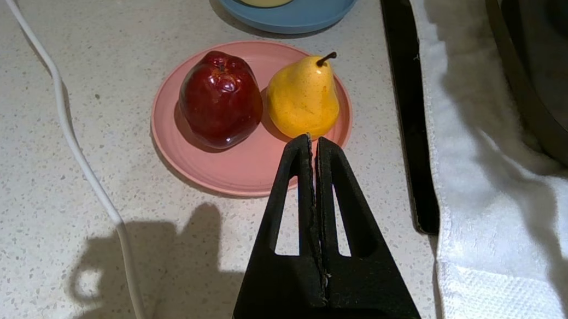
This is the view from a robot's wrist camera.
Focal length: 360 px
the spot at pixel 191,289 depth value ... 28 cm.
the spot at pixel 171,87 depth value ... 36 cm.
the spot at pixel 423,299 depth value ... 29 cm.
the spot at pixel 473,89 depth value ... 42 cm.
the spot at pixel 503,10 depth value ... 39 cm.
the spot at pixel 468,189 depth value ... 34 cm.
